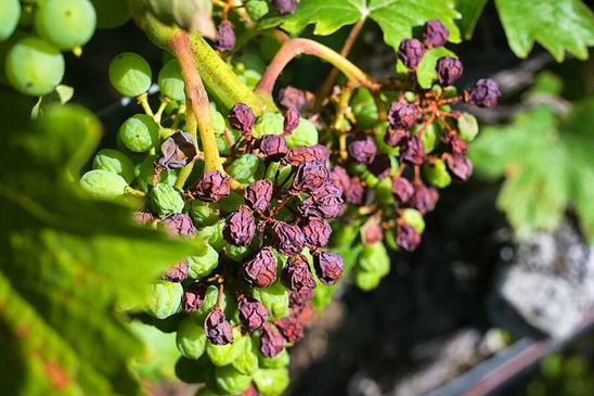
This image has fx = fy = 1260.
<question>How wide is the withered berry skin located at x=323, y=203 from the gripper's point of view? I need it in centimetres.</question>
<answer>0.9 cm</answer>
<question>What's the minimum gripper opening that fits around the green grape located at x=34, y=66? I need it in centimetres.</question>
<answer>1.5 cm</answer>
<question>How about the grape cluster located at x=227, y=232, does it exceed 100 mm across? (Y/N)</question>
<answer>N</answer>
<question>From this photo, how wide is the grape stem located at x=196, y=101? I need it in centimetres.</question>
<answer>0.6 cm</answer>
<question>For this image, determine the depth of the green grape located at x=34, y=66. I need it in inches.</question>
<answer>12.9 in</answer>
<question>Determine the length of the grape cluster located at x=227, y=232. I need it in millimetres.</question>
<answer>99 mm</answer>
